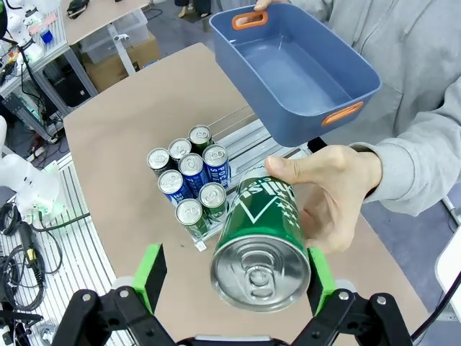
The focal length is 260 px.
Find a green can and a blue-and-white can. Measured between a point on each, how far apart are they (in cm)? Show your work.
Green can: pixel (189, 212), depth ≈ 47.9 cm
Blue-and-white can: pixel (191, 163), depth ≈ 52.0 cm
Gap in the image plane ≈ 9.3 cm
Depth gap = 52.0 - 47.9 = 4.1 cm
Straight-line distance = √(gap in the image plane² + depth gap²) = √(9.3² + 4.1²) = 10.2 cm
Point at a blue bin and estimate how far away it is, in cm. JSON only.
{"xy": [303, 81], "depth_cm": 45.0}
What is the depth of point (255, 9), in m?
0.415
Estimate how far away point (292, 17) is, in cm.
44.1
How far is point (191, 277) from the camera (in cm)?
56.1
